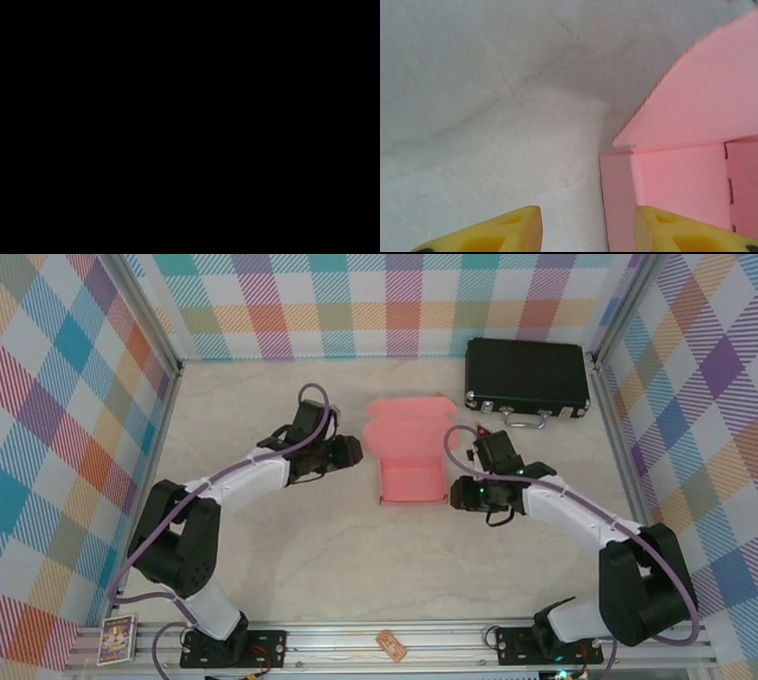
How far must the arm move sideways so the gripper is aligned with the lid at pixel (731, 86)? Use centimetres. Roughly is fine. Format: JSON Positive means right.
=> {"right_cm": 7}
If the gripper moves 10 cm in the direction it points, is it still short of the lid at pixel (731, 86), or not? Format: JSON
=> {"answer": false}
